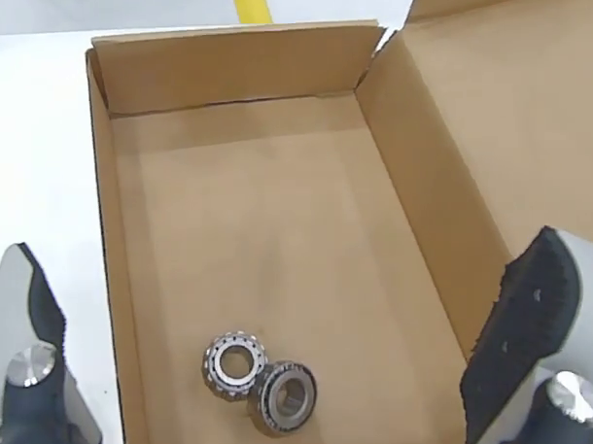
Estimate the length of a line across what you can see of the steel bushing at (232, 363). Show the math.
Real size ≈ 3.7 cm
Edge pixels: (215, 393), (250, 334)
Size in the image = √((250 - 215)² + (393 - 334)²) = 69 px
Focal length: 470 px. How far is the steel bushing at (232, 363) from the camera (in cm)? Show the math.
Distance from the camera = focal length × real size / size in the image = 470 × 3.7 / 69 = 25.2 cm
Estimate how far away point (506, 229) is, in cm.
26.4
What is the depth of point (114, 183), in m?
0.300
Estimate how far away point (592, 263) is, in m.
0.087
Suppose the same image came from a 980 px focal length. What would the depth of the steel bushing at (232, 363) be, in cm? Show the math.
Distance from the camera = focal length × real size / size in the image = 980 × 3.7 / 69 = 52.6 cm
